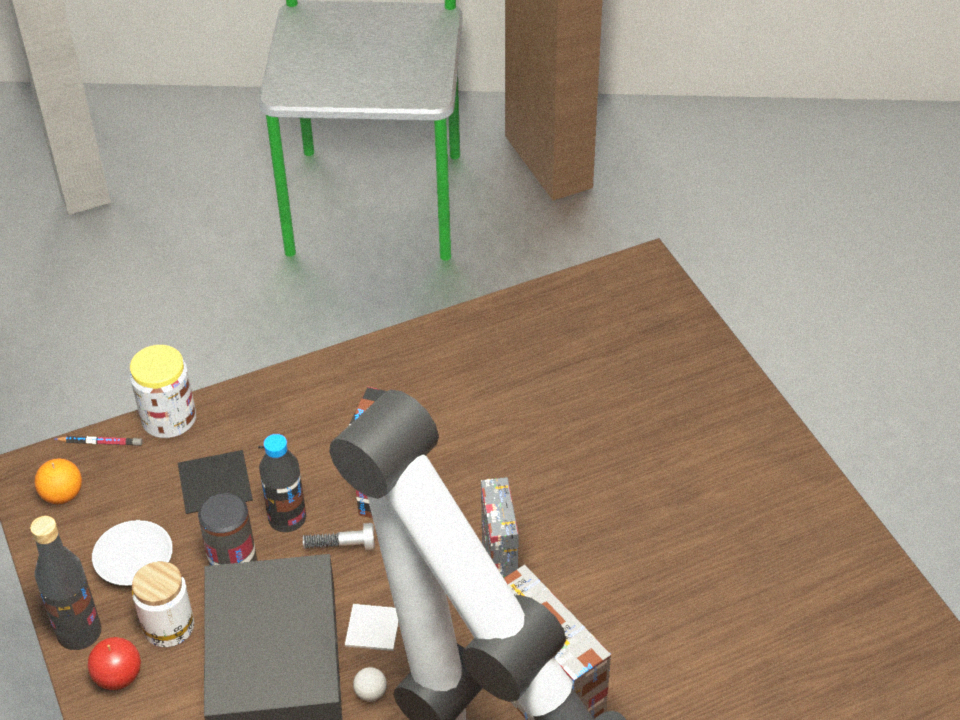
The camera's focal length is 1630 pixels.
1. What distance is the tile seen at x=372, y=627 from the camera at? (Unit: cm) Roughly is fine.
218
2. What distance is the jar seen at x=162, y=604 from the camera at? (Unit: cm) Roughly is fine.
209
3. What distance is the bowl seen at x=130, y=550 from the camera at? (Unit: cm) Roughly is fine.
227
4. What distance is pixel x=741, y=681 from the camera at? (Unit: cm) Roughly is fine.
212
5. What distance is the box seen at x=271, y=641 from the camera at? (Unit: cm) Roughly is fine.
209
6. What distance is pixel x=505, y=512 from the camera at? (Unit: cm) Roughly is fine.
208
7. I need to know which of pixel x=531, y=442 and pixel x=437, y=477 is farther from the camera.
pixel x=531, y=442
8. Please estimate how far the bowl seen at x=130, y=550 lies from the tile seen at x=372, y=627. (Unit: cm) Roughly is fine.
37
